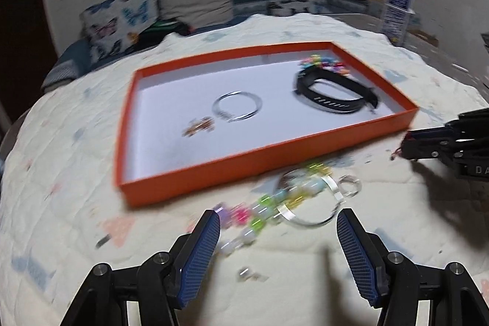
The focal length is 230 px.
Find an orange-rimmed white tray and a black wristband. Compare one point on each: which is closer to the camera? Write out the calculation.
Orange-rimmed white tray: pixel (159, 163), depth ≈ 18.0 cm
Black wristband: pixel (307, 78), depth ≈ 26.2 cm
Depths: 18.0 < 26.2
Closer: orange-rimmed white tray
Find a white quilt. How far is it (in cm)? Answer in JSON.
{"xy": [305, 319], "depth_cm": 10.8}
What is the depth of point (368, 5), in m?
1.606
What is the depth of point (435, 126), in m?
0.234
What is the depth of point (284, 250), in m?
0.139
